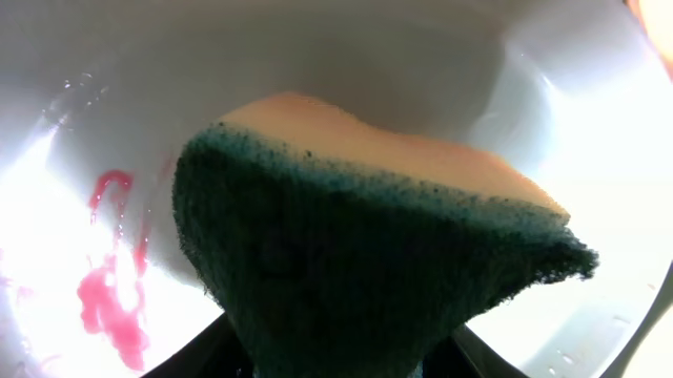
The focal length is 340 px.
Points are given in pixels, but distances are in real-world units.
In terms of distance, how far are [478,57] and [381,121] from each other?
0.027 meters

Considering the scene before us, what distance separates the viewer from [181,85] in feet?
0.240

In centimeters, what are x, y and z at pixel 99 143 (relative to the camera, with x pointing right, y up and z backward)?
(-5.3, 1.0, -7.5)

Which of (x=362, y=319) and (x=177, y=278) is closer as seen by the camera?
(x=362, y=319)

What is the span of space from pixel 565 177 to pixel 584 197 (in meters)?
0.011

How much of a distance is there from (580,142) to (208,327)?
107 mm

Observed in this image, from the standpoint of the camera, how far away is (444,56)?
3.13 inches

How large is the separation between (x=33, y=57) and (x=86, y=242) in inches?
1.71

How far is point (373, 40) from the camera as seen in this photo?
0.249ft

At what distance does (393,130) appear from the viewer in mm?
86

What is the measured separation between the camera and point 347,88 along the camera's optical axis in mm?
79

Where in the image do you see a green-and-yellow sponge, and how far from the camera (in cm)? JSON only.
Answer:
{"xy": [367, 274], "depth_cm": 5.7}

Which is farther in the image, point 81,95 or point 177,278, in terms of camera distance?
point 177,278

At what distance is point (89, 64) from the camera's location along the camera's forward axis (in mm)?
68

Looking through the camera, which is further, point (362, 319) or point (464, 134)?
point (464, 134)

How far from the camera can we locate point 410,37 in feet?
0.252

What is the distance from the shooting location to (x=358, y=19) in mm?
74

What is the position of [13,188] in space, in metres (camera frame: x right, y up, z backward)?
(-0.074, 0.000, -0.076)
